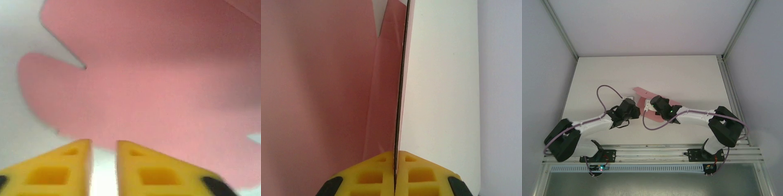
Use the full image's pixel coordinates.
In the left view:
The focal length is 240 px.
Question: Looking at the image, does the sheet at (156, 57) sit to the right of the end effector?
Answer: yes

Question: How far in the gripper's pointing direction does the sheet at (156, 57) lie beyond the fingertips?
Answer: The sheet at (156, 57): 3.1in.

